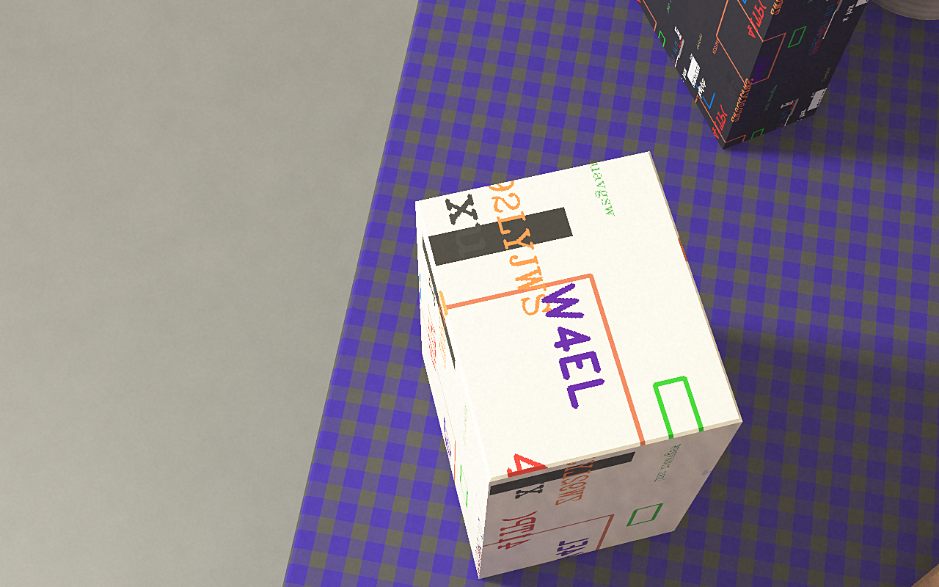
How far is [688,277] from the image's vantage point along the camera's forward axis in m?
0.36

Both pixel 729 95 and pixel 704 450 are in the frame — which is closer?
pixel 704 450

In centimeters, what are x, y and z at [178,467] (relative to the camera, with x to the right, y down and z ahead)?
(-27.8, 16.6, 131.4)

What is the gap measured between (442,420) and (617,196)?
112 millimetres

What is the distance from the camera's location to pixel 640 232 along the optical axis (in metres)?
0.36

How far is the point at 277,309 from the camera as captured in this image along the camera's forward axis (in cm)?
138.1

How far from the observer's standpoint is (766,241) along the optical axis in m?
0.49

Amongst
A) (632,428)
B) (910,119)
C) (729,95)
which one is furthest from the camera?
(910,119)

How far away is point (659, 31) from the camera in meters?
0.52

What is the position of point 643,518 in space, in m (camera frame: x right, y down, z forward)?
(0.053, 0.068, 0.416)

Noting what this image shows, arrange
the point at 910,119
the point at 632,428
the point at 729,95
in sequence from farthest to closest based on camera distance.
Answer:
the point at 910,119 > the point at 729,95 > the point at 632,428

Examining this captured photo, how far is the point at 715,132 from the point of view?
0.50 m

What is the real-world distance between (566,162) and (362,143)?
3.204 ft

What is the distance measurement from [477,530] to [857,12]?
20.8 cm

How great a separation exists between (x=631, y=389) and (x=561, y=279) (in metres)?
0.03

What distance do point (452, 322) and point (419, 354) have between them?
0.393 feet

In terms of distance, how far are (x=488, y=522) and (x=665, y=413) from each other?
0.202ft

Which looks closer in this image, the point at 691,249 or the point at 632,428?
the point at 632,428

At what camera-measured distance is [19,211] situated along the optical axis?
1420mm

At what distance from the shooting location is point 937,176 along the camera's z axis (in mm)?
499

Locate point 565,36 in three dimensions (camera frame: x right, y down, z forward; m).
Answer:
(0.036, -0.097, 0.521)

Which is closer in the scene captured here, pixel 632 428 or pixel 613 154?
pixel 632 428

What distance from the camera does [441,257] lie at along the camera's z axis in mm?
357
